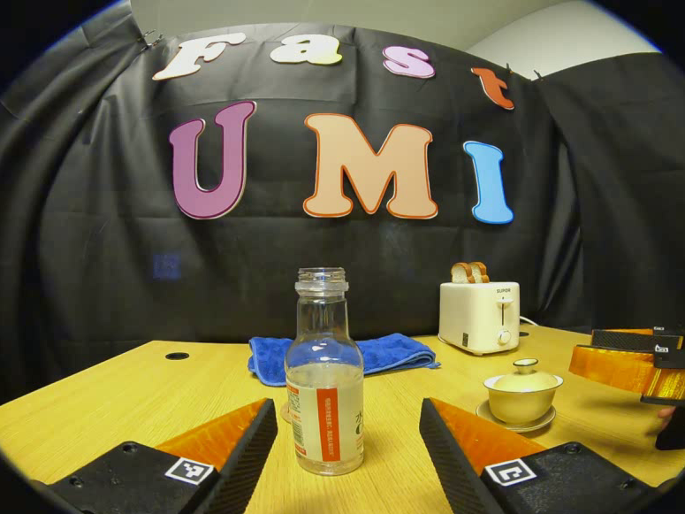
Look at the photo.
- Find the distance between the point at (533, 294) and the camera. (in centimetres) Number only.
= 68.7
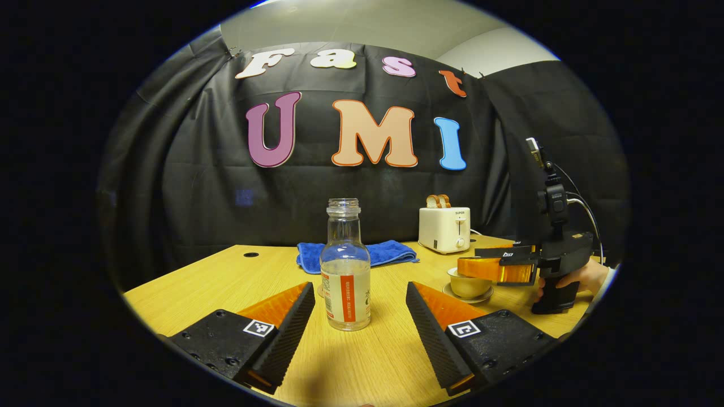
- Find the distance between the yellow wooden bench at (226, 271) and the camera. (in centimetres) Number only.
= 33.8
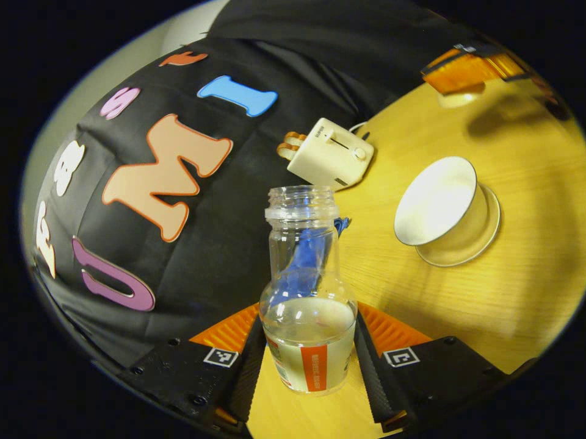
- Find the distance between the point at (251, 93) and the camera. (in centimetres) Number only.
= 52.6
